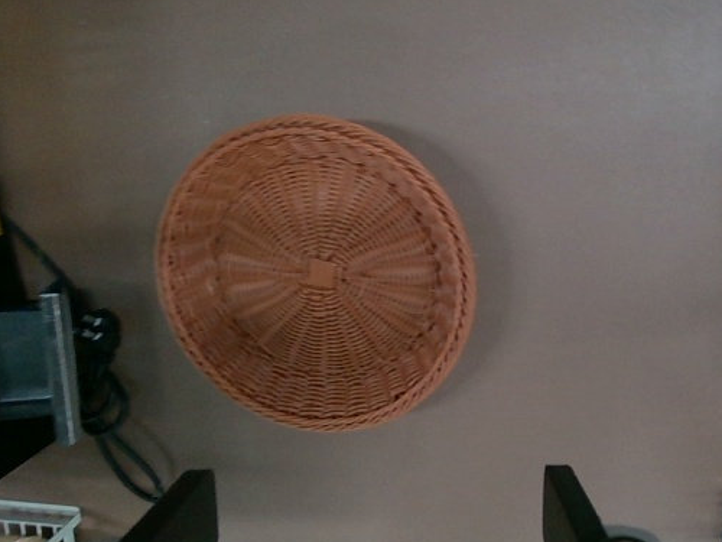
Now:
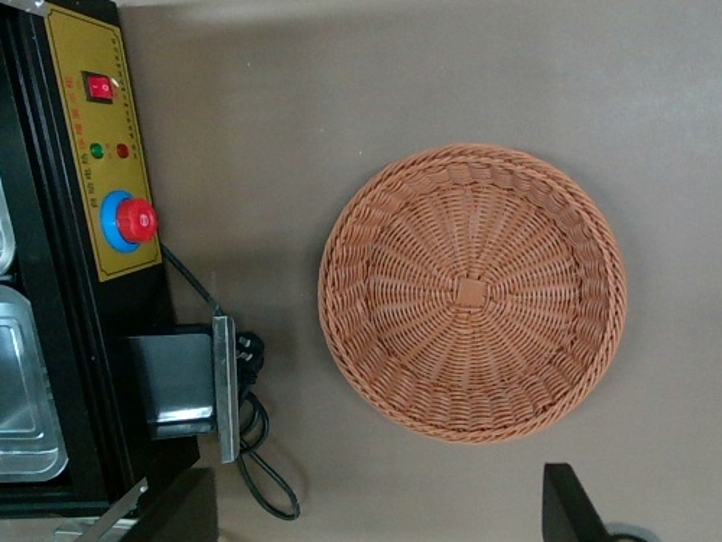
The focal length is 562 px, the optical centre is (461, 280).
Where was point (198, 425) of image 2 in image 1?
[40, 406]
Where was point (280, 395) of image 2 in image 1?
[141, 375]
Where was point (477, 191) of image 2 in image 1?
[325, 166]
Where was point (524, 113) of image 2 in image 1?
[377, 82]
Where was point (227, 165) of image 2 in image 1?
[69, 132]
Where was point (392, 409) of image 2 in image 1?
[239, 394]
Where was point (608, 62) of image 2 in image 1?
[464, 28]
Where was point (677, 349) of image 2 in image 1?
[546, 337]
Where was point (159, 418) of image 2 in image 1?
[1, 398]
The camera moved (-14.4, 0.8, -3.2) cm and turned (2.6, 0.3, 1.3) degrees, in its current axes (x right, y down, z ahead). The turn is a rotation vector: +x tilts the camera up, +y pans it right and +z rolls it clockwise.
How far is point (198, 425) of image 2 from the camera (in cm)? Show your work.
Same point in image 1: (40, 406)
Lens distortion: small
With the camera's turn undone = (40, 406) rotated by (-2.6, -0.3, -1.3) degrees = (34, 443)
Shift in x = 34 - 198 = -164 px
Pixels from centre = 34 - 461 = -427 px
Depth = (focal length * move right - pixels from centre * move ahead) / shift = (562 * (-14.4) - (-427) * (-3.2)) / (-164) = (-8092.8 - 1366.4) / (-164) = -9459.2 / (-164) = 57.7 cm
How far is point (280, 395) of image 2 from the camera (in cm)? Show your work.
Same point in image 1: (141, 375)
Lens distortion: small
With the camera's turn undone = (141, 375) rotated by (-2.6, -0.3, -1.3) degrees = (137, 409)
Shift in x = 137 - 280 = -143 px
Pixels from centre = 137 - 461 = -324 px
Depth = (focal length * move right - pixels from centre * move ahead) / shift = (562 * (-14.4) - (-324) * (-3.2)) / (-143) = (-8092.8 - 1036.8) / (-143) = -9129.6 / (-143) = 63.8 cm
